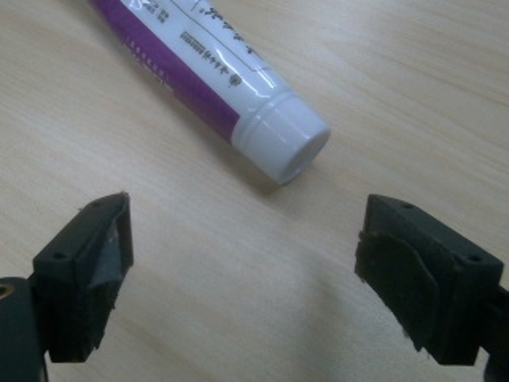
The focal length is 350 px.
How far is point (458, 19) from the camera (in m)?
0.183
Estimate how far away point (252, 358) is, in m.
0.110
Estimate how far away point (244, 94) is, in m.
0.120
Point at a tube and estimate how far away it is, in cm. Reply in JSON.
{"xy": [180, 38], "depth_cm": 13.5}
